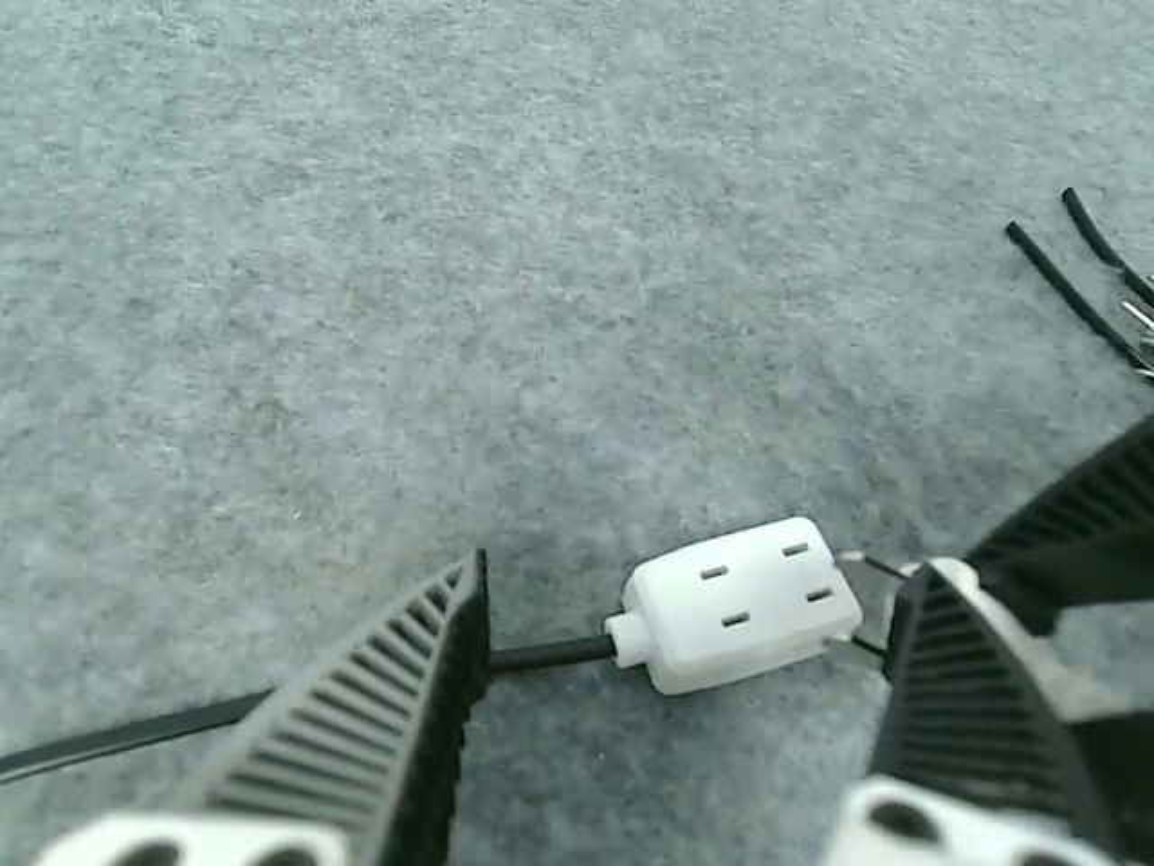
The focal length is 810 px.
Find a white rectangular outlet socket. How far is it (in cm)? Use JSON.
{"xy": [738, 601], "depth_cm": 15.7}
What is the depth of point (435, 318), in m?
0.199
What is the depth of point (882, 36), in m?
0.273
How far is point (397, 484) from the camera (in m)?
0.177
